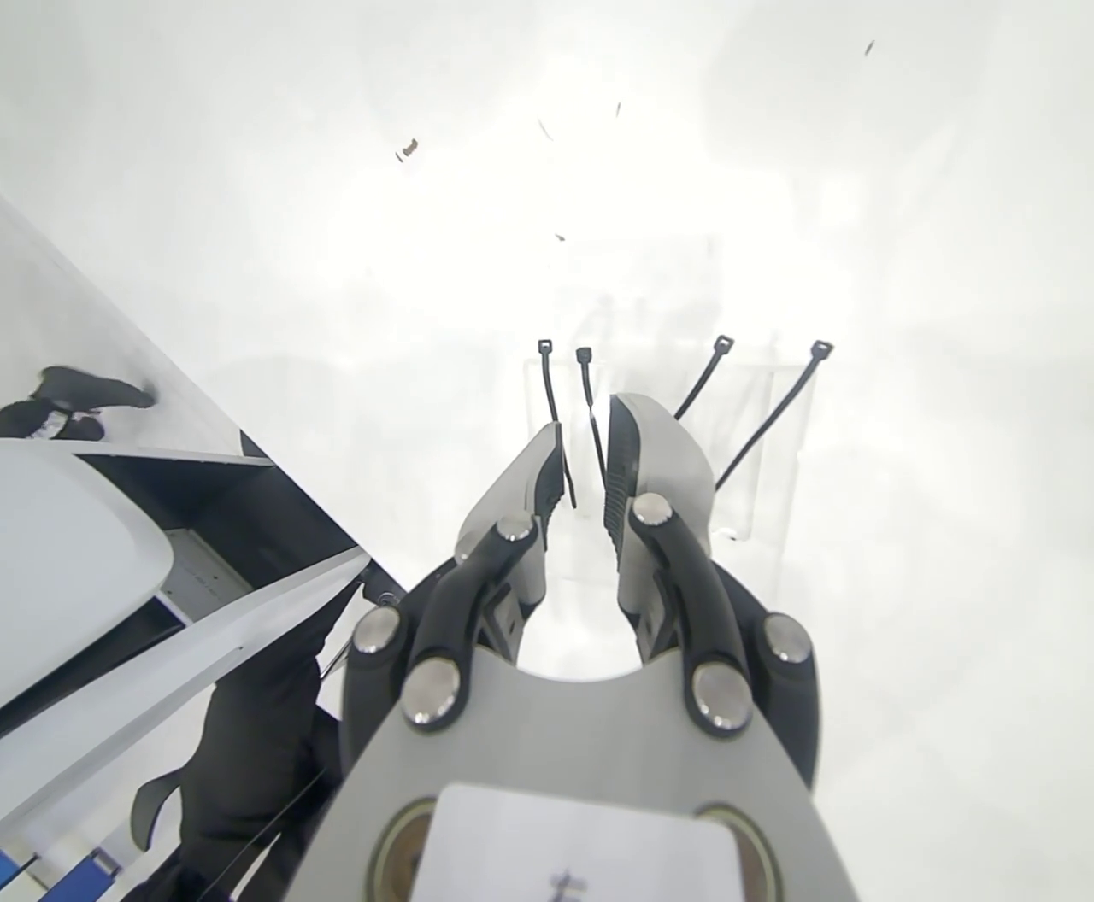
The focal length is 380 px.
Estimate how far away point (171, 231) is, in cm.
20.8
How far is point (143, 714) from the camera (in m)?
0.24
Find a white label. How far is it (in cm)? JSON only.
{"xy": [496, 844], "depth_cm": 4.2}
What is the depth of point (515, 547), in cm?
8.4
